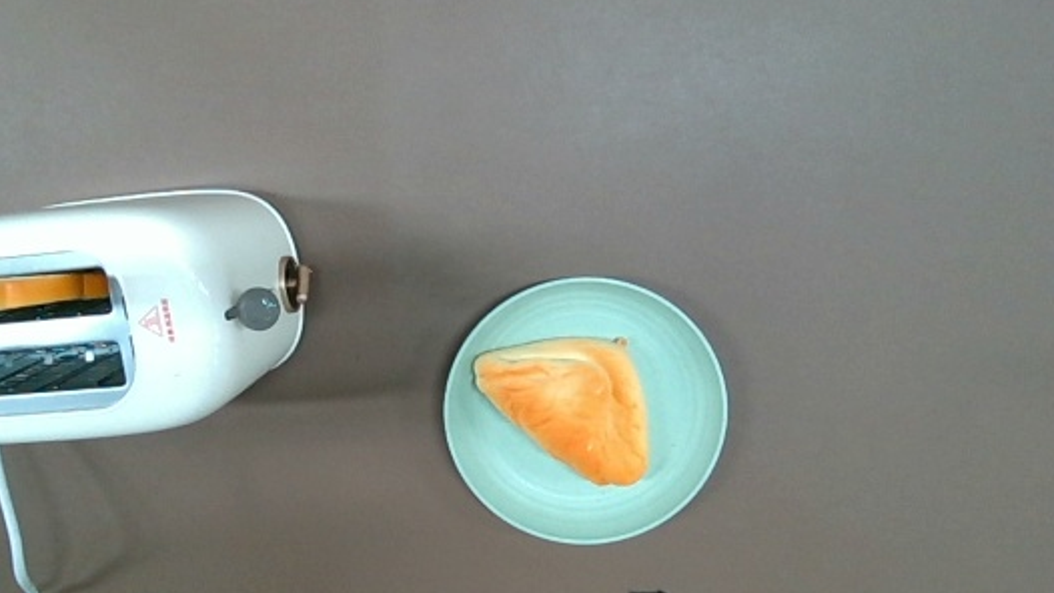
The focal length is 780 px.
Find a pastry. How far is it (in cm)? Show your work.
Location: (568, 405)
Edges: (505, 418), (647, 409)
Apparent span = sqrt((647 - 505)^2 + (418 - 409)^2) = 142 px
True span: about 10.0 cm
Depth = focal length * true span / apparent span = 780 * 10.0 / 142 = 54.9 cm
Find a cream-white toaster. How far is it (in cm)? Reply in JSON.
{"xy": [75, 309], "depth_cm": 43.1}
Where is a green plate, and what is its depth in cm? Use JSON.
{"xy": [676, 439], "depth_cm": 56.0}
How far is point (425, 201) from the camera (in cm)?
55.0
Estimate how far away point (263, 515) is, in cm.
61.1
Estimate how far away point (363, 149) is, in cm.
54.7
